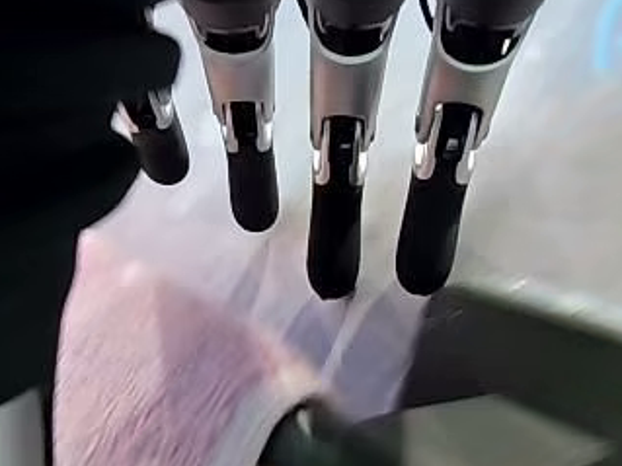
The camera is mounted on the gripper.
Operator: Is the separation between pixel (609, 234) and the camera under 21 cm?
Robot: yes
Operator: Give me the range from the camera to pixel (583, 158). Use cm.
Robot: around 16.6 cm
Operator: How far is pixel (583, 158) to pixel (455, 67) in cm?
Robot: around 6.0 cm
